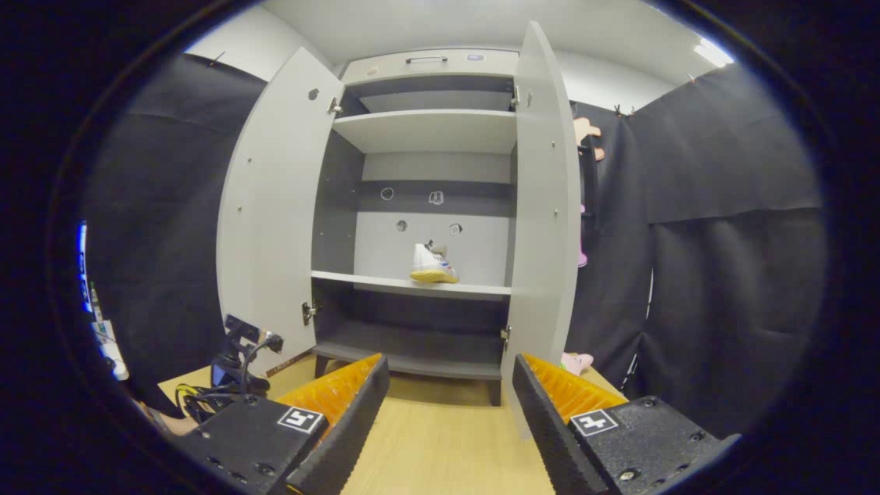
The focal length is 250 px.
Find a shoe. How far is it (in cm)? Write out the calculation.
Position in the image: (433, 270)
Edge pixels: (413, 261), (450, 267)
Apparent span = sqrt((450 - 413)^2 + (267 - 261)^2) = 37 px
Actual span ≈ 7.8 cm
Depth = focal length * actual span / apparent span = 250 * 7.8 / 37 = 52.7 cm
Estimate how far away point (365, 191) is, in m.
0.778
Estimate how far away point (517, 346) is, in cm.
38.6
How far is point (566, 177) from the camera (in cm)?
23.3
